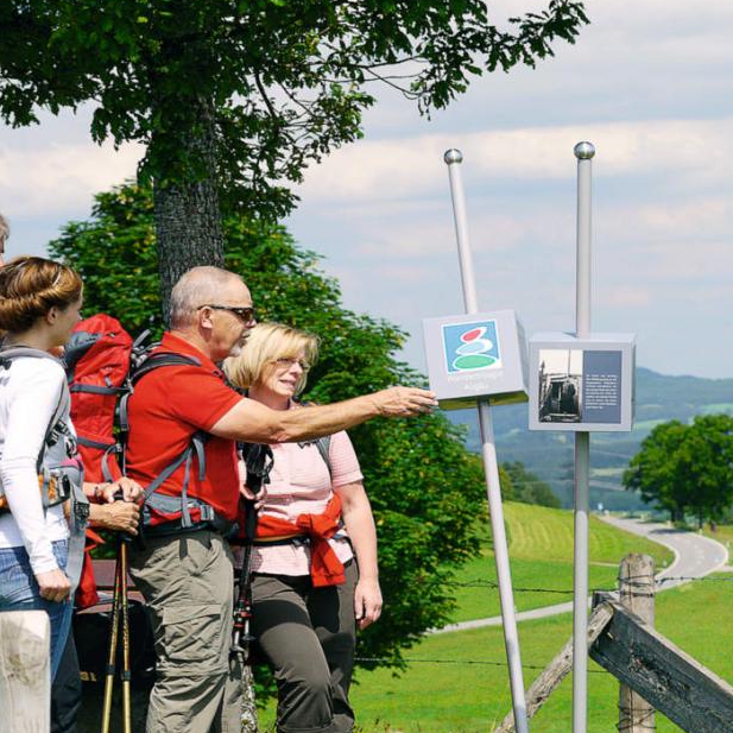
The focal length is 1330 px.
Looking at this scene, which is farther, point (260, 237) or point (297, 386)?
point (260, 237)

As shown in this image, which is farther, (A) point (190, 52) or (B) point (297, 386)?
(A) point (190, 52)

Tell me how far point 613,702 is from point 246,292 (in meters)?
40.3

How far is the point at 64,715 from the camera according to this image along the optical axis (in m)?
4.77

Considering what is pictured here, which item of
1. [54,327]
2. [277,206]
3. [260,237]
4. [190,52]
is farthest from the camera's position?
[260,237]

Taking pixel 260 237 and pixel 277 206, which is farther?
pixel 260 237

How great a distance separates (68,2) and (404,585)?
16.3 m

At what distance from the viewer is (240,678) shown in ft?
17.6

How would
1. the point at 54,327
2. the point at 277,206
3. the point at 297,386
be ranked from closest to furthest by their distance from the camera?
the point at 54,327 → the point at 297,386 → the point at 277,206

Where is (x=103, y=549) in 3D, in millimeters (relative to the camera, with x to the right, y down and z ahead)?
(-3762, 2622, 19004)

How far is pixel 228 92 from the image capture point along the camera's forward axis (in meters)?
7.69

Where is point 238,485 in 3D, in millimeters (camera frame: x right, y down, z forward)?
(-484, 449, 5015)

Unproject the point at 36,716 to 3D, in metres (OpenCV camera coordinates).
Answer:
(-0.93, 0.99, 3.73)

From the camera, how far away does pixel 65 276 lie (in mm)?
4472

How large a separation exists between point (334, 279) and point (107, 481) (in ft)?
57.6

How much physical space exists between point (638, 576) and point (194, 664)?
107 inches

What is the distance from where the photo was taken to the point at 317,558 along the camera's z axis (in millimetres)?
5395

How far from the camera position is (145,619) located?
596 centimetres

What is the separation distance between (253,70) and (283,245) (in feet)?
43.5

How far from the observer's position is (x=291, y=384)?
5356mm

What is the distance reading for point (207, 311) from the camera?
500 cm

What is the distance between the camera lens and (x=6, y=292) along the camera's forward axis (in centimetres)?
445

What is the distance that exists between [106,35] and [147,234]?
1358 centimetres
